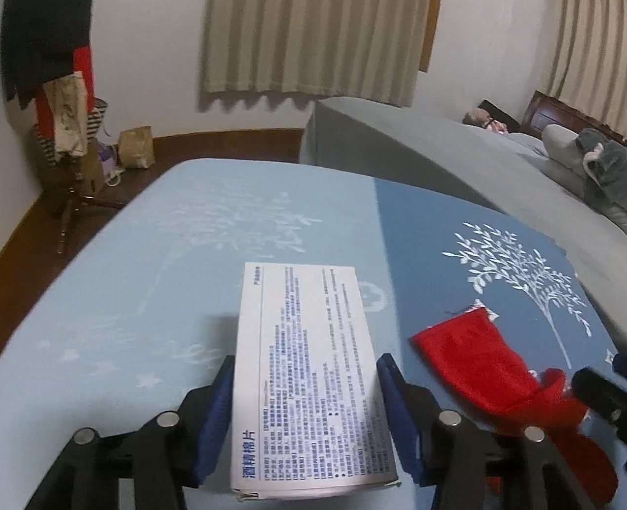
Next, the distance between the glove near (495, 380) and the blue tablecloth near (122, 292).
26.2cm

Could you estimate how far the glove near (495, 380) is from the camera?
15.4cm

how far is it point (275, 142) to the white box near (308, 380)
205.5cm

What's the range from the camera to the white box near (308, 380)?
9.9cm

is the blue tablecloth near (122, 292) nearer to camera compared to point (275, 142)
(yes/no)
yes

From this vantage point, how far off is point (262, 316)?
11.8cm

Range to point (151, 116)?
156.2cm

